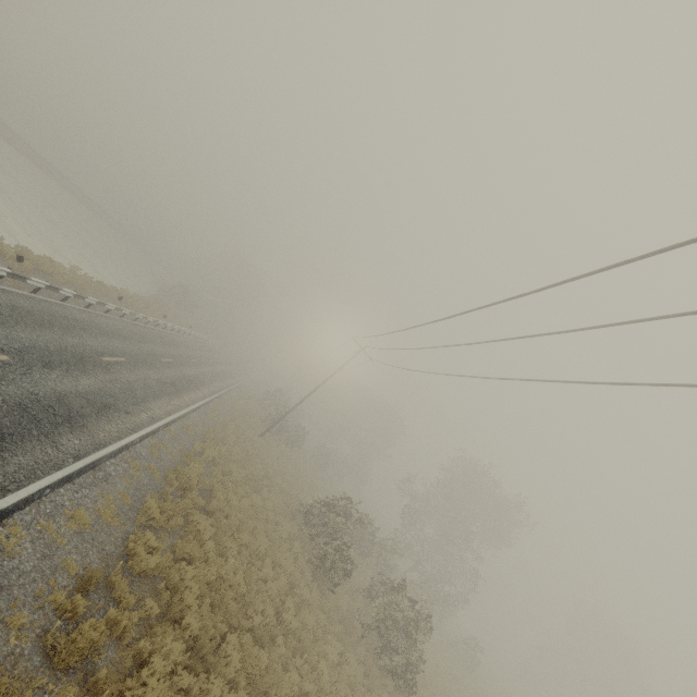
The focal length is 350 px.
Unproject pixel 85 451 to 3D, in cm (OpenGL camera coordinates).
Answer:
(-726, -284, -962)

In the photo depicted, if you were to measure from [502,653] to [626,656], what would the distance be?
22233 mm

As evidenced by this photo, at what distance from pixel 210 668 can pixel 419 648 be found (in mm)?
10682

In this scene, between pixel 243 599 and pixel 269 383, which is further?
pixel 269 383

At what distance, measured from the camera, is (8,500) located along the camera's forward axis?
22.0 ft

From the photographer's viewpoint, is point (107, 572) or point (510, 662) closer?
point (107, 572)

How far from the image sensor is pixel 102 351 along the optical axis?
1548 centimetres

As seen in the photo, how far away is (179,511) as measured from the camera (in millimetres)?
10961

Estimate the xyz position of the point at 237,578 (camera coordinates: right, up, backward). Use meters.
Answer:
(-3.39, -7.06, -10.69)

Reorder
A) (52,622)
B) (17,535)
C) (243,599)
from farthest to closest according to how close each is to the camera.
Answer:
(243,599)
(17,535)
(52,622)

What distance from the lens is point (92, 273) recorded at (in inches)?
1072

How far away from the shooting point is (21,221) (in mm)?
22906

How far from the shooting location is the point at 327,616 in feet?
47.3

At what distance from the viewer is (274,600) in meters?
12.1

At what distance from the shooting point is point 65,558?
6.91 meters

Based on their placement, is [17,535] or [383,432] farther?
[383,432]

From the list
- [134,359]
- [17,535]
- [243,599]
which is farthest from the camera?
[134,359]

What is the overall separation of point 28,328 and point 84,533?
795cm
